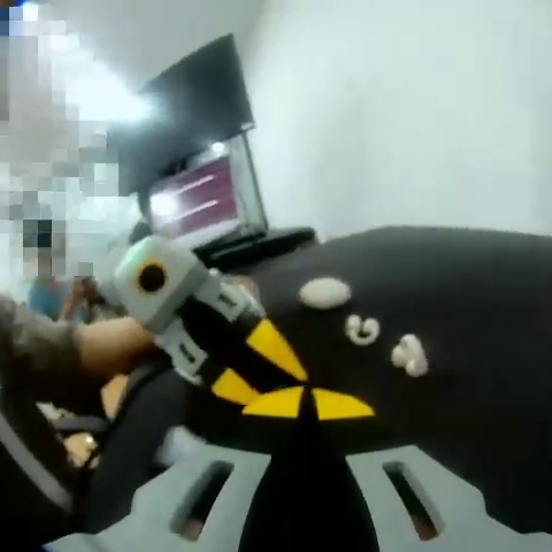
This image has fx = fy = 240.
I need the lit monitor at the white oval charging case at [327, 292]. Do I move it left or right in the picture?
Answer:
Right
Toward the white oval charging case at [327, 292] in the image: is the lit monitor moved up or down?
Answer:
Down
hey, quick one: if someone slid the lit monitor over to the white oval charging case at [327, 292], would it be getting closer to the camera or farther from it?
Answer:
Closer
